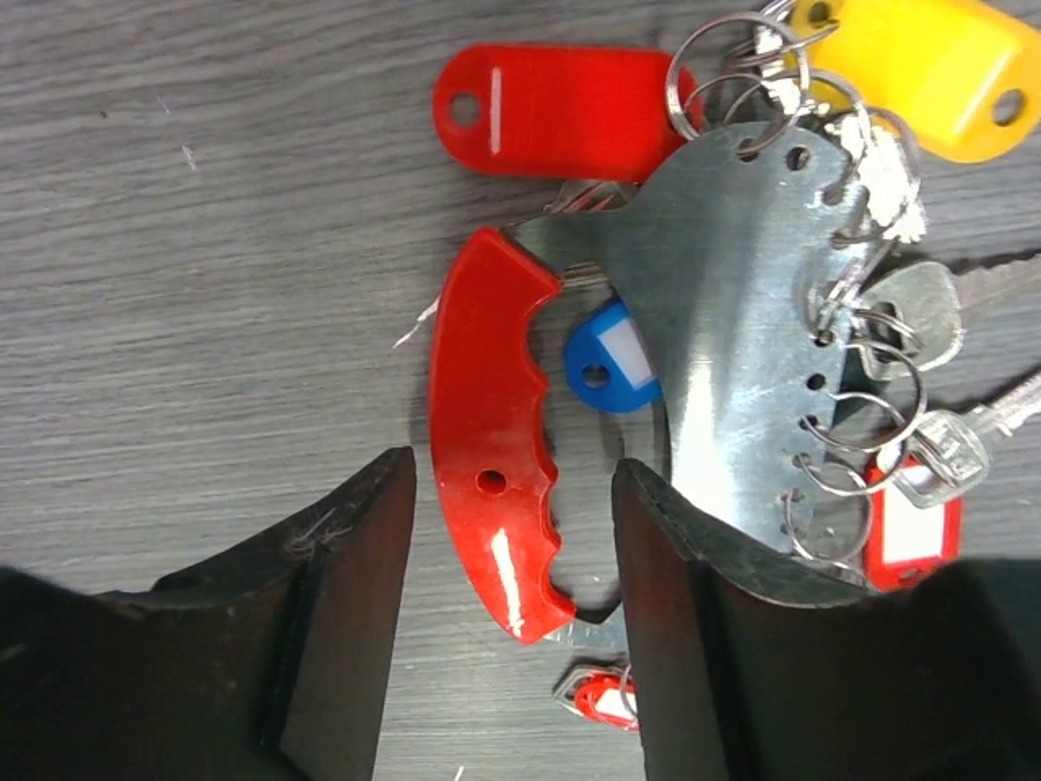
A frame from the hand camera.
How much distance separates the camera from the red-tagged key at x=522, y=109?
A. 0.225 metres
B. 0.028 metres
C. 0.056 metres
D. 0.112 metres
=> D. 0.112 metres
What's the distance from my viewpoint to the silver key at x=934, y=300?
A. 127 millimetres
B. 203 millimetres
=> A. 127 millimetres
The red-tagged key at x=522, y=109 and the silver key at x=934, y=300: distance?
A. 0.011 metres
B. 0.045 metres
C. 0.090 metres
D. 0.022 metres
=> C. 0.090 metres
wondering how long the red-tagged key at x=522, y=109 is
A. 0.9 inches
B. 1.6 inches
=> B. 1.6 inches
